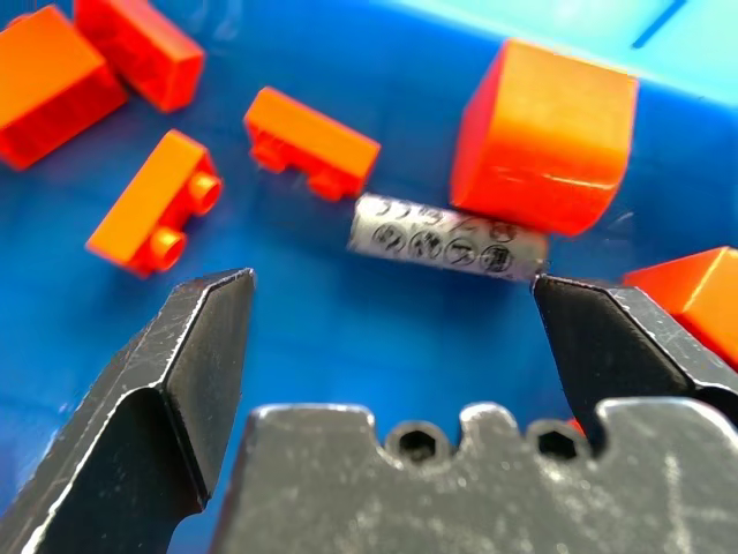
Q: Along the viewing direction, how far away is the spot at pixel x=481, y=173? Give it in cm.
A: 11.8
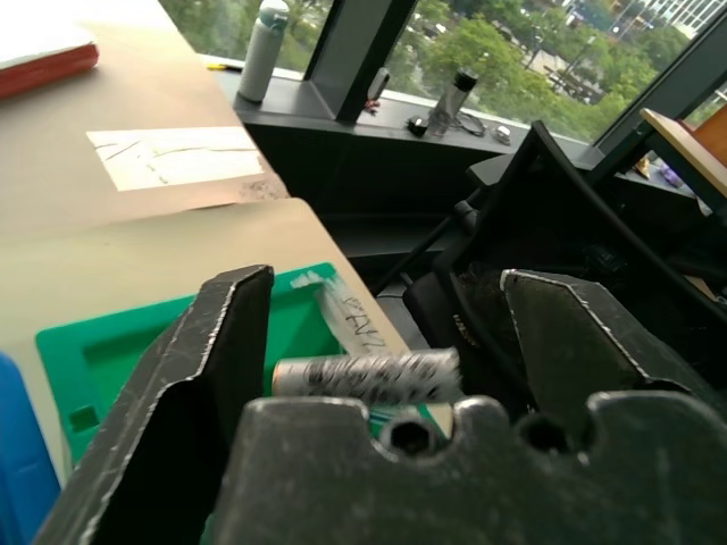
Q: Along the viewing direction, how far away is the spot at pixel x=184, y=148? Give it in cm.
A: 34.3
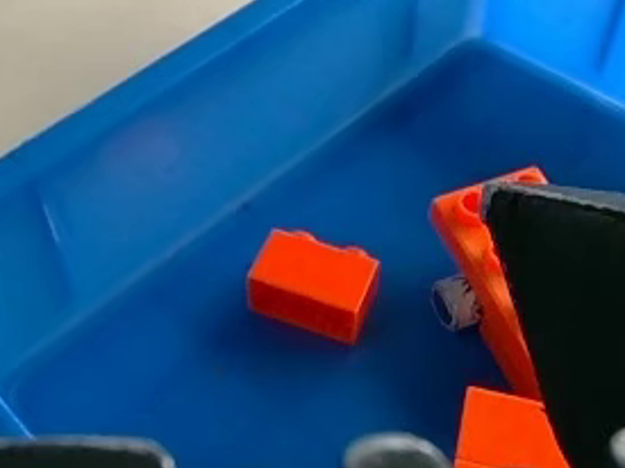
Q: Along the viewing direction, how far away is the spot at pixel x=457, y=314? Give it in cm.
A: 23.1
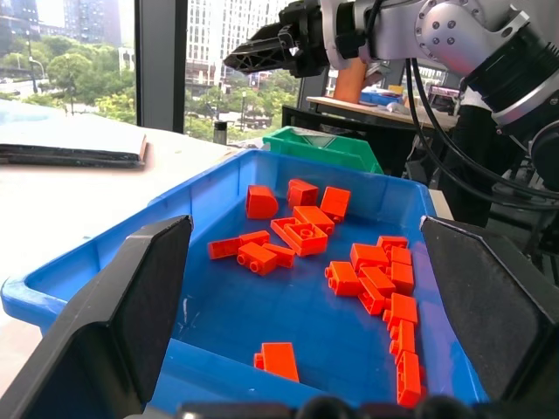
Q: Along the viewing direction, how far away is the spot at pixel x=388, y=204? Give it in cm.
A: 43.7
